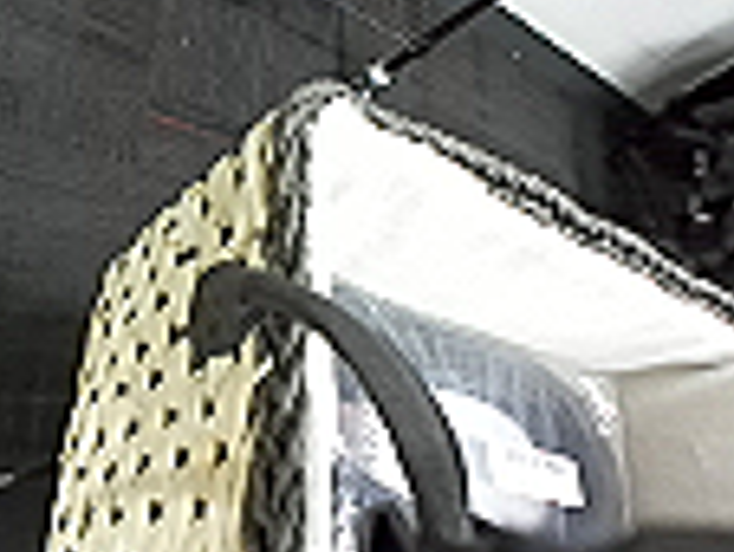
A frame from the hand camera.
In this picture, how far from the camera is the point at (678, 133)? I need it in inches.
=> Approximately 83 inches.
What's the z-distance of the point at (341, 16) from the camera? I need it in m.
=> Approximately 1.28 meters.
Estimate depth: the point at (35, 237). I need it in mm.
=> Approximately 745 millimeters.
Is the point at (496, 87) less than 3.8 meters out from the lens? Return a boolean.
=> True
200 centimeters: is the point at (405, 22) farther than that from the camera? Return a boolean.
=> False
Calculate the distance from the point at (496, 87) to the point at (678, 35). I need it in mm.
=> Approximately 532 millimeters.
